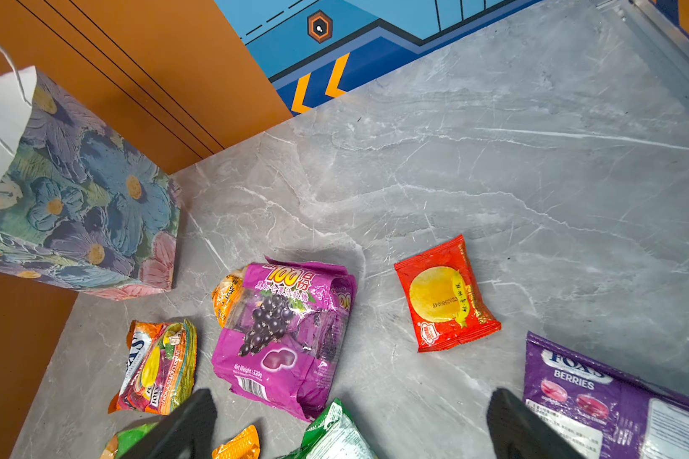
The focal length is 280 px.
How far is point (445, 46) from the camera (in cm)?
49.5
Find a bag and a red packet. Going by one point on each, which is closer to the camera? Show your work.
Bag: pixel (69, 219), depth ≈ 36.6 cm
Red packet: pixel (453, 318), depth ≈ 28.9 cm
Compare the depths: 28.9 < 36.6
Closer to the camera: red packet
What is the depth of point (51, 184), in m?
0.352
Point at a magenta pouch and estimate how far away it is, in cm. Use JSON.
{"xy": [277, 351], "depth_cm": 31.1}
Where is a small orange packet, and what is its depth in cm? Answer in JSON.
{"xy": [235, 456], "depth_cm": 33.2}
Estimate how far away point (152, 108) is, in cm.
60.8
